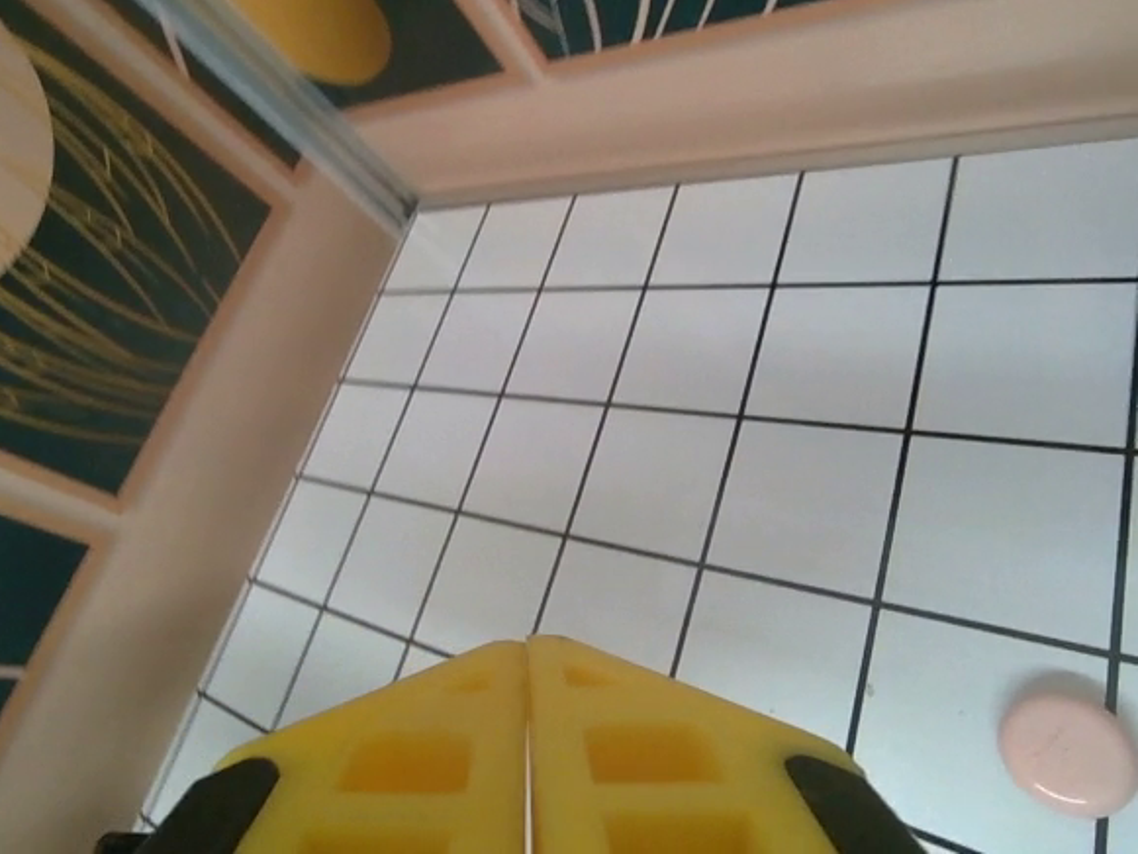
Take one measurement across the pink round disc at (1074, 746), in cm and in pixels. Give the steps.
Real span: about 4.6 cm
Edge pixels: (1046, 803), (1095, 705)
Span in the image = sqrt((1095 - 1046)^2 + (803 - 705)^2) = 110 px
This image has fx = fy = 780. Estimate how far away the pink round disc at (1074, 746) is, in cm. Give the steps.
Distance = focal length * real span / span in the image = 780 * 4.6 / 110 = 32.6 cm
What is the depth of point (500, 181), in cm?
76.1
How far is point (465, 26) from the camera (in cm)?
60.2
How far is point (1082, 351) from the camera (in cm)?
40.8
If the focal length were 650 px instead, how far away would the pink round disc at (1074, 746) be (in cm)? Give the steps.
Distance = focal length * real span / span in the image = 650 * 4.6 / 110 = 27.2 cm
